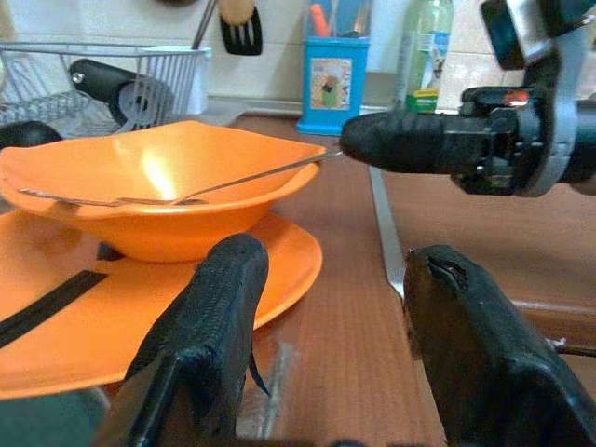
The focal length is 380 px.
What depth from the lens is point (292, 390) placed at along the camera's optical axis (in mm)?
172

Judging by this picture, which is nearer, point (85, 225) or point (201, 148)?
point (85, 225)

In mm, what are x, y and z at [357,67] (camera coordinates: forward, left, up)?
(599, -92, 250)

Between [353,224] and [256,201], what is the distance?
154 mm

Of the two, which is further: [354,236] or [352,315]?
[354,236]

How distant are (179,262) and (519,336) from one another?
20.7 cm

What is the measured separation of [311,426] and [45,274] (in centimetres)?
17.6

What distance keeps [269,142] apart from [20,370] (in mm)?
218

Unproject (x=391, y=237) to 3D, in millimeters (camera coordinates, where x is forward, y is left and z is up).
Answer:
(306, -75, -11)

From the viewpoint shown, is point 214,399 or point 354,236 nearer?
point 214,399

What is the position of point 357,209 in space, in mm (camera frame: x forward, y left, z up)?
(354, -54, 13)

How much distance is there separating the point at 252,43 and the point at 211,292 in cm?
73.5

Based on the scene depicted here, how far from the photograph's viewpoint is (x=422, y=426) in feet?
0.52

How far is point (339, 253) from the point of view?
279mm

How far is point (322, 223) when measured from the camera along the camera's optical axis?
32.3 centimetres

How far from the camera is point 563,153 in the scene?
0.642ft

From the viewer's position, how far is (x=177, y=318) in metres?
0.07

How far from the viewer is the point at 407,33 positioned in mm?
614

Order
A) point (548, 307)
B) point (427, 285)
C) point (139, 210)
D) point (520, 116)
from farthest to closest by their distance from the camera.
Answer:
point (548, 307) → point (520, 116) → point (139, 210) → point (427, 285)

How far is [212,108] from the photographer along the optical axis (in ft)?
2.34

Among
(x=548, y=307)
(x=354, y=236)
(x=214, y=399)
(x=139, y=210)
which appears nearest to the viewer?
(x=214, y=399)

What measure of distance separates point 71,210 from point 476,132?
0.20m

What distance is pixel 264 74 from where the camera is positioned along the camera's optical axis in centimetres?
74.1
